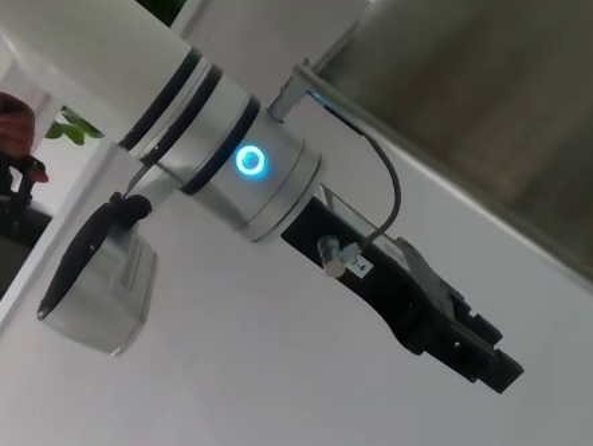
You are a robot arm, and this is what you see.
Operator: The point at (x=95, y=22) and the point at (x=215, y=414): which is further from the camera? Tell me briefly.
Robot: The point at (x=215, y=414), by depth.
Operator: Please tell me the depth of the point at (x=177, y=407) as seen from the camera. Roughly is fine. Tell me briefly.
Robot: I'd say 87 cm.
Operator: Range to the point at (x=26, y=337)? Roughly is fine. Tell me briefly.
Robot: Depth: 110 cm.
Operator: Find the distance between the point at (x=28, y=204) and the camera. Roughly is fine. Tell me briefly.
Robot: I'd say 162 cm.
